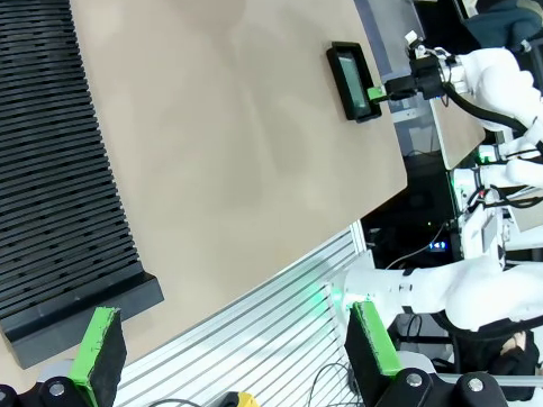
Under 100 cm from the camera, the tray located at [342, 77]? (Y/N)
Y.
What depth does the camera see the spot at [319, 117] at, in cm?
81 cm from the camera.
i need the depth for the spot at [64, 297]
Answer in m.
It's 0.37 m away.
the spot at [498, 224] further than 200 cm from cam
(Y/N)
Y.
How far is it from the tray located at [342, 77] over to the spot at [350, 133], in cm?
I'd say 13 cm.
